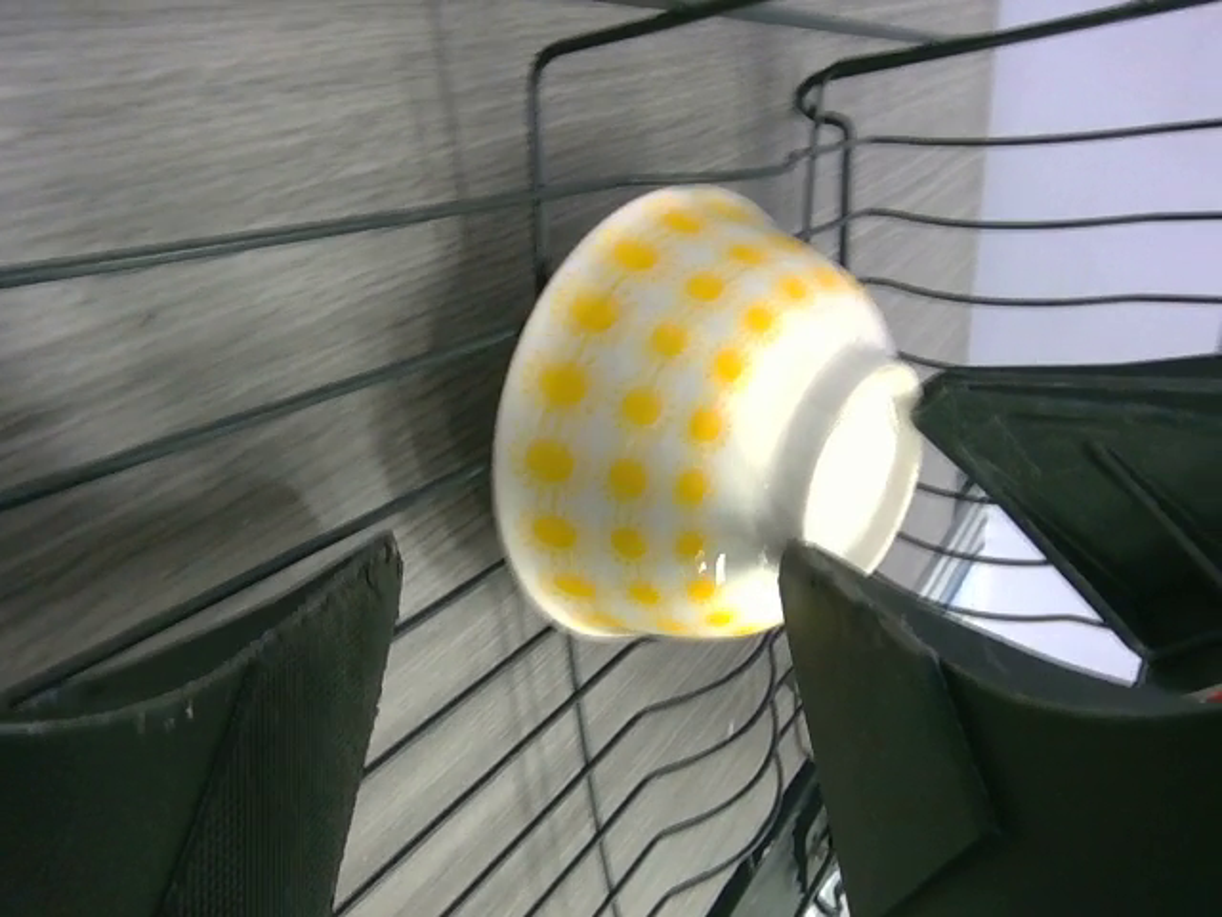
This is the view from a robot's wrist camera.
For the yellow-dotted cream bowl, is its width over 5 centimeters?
yes
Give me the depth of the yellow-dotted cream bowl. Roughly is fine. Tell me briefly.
Around 14 centimeters.
